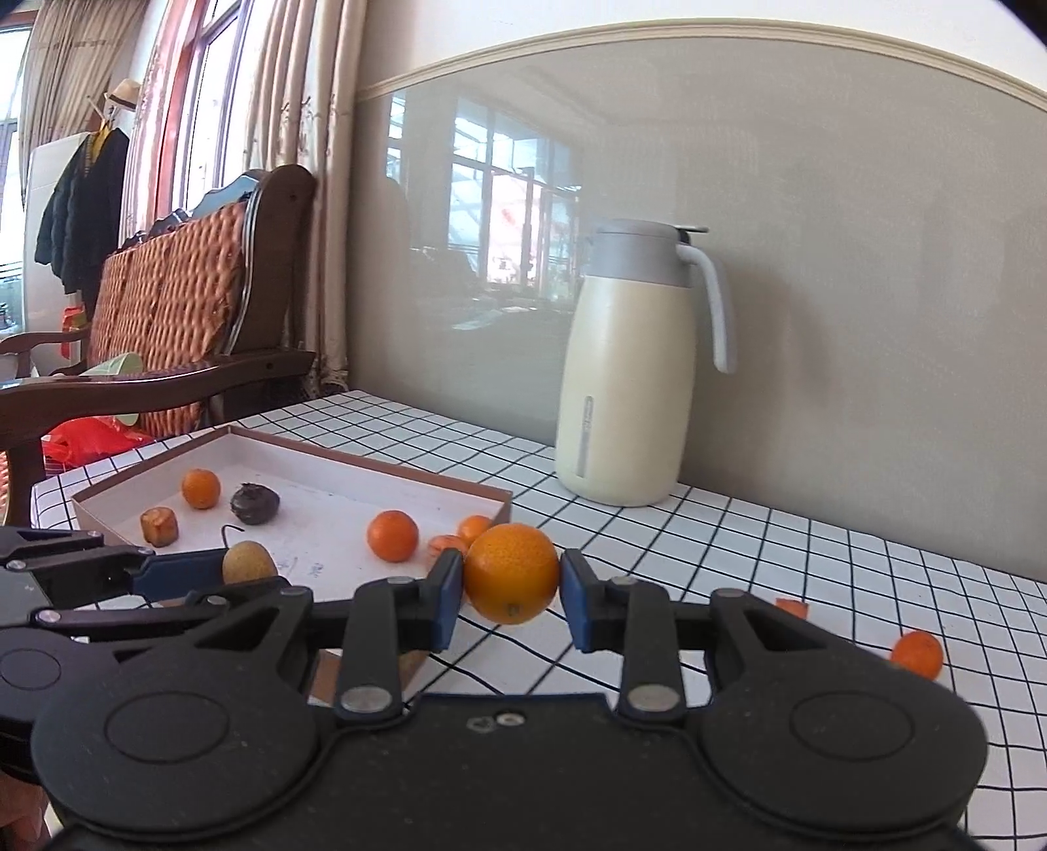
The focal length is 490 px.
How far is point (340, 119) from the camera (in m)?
0.687
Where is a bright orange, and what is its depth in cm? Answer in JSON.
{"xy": [510, 565], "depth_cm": 13.6}
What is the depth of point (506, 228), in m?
0.630
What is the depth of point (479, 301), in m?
0.685
